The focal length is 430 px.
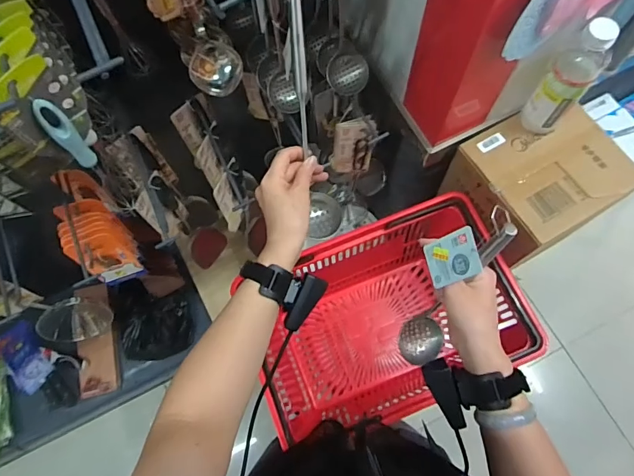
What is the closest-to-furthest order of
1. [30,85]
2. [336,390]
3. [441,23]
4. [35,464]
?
[30,85], [441,23], [336,390], [35,464]

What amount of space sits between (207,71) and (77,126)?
0.250m

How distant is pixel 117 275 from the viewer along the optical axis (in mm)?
814

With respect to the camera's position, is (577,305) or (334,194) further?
(577,305)

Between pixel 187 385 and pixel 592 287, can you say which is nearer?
pixel 187 385

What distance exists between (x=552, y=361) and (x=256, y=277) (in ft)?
4.352

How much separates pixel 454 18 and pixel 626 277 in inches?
50.46

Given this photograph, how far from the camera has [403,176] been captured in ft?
3.322

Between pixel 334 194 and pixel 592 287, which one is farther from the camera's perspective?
pixel 592 287

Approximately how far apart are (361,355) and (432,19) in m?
0.694

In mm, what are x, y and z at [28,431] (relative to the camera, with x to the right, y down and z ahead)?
(-846, 568, 1267)

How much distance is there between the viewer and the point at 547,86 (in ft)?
2.116

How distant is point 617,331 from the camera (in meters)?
1.382

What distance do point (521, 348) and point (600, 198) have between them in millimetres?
282

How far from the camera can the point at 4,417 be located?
1246 millimetres

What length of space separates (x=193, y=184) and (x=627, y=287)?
1.390m

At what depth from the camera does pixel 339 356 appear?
0.988m

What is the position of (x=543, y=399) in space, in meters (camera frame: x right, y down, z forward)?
(0.748, 0.533, 1.427)

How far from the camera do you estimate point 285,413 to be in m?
0.725

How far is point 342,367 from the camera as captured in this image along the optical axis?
3.210ft

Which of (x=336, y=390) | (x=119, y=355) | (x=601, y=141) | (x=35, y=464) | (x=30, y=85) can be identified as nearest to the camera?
(x=30, y=85)

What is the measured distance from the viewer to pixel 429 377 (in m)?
0.478

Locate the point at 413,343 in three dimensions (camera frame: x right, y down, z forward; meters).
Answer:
(0.135, 0.147, 0.601)
